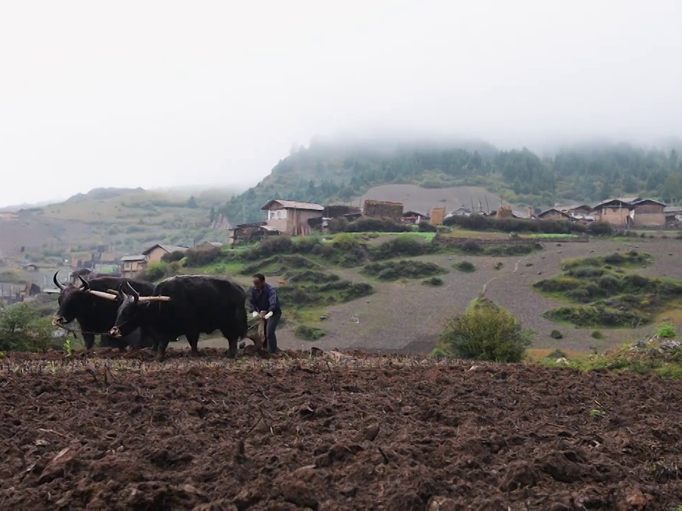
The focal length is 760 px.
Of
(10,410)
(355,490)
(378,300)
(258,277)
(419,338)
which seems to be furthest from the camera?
(378,300)

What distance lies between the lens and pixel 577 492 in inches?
283

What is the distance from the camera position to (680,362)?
21.2 metres

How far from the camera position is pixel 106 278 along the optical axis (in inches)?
866

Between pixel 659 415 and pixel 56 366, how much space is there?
36.4ft

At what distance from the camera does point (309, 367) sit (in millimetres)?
15582

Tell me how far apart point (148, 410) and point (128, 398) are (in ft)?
3.06

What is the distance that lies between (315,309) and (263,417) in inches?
2400

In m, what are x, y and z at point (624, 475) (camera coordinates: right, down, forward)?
(2.94, 2.29, 7.93)

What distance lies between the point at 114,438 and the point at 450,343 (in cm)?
2660

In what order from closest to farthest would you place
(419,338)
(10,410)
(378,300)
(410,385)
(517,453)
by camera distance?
(517,453) → (10,410) → (410,385) → (419,338) → (378,300)

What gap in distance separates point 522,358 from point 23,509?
84.9 ft

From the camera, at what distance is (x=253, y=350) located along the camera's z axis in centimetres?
1948

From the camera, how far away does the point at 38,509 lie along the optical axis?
6.51 m

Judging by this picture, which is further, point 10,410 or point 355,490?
point 10,410

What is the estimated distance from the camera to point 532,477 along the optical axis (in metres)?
7.47

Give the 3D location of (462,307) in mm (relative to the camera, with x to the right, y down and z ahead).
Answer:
(11037, 4740, 69189)

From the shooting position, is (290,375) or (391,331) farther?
(391,331)

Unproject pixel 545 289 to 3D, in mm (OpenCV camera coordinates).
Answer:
(19838, 3289, 74140)

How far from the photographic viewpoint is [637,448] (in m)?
9.12

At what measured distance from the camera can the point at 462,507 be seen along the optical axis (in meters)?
6.69

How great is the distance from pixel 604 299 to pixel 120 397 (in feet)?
214
